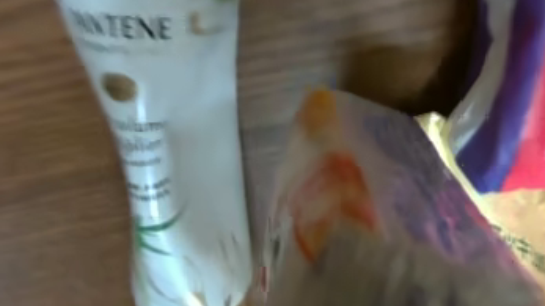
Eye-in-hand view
- distance from camera to the white tube at (156,101): 151 mm
- camera depth of point (432,270): 66 mm
- the small orange packet at (376,259) vs point (498,85) nearer camera: the small orange packet at (376,259)
- camera range to point (102,82): 149 mm
